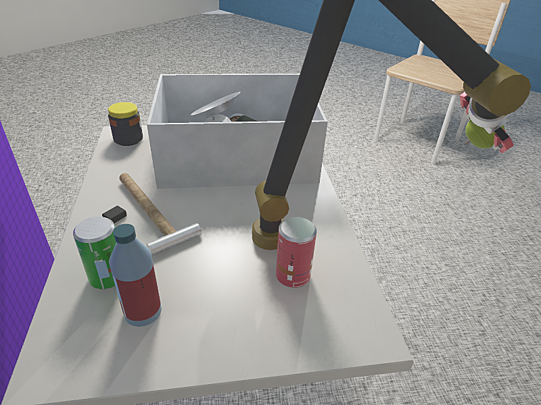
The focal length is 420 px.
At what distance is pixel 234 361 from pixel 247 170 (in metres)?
0.48

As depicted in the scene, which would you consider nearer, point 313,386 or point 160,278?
point 160,278

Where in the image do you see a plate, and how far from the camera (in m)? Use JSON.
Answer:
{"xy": [218, 108], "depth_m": 1.025}

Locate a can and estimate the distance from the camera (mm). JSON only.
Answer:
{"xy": [295, 252], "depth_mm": 709}

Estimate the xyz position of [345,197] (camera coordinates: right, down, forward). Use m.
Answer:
(0.389, -0.026, 2.145)

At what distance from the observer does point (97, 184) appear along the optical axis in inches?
39.59

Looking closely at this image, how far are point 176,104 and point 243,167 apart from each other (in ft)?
1.12

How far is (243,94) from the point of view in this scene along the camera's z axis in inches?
46.81

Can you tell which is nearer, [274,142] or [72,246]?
[72,246]

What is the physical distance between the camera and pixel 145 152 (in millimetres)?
1133

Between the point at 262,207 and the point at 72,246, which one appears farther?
the point at 72,246

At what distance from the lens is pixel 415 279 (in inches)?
67.33

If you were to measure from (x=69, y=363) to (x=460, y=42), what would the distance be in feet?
2.38

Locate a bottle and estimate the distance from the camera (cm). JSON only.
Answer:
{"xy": [134, 277], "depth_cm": 62.2}

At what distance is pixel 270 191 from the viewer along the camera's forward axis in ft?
2.55

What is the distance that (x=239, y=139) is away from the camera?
37.21 inches

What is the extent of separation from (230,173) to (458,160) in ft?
6.31

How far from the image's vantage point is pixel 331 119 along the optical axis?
9.381ft

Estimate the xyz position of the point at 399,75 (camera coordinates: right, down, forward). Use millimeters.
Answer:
(718, -707, 2317)

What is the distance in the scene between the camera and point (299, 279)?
75.3cm
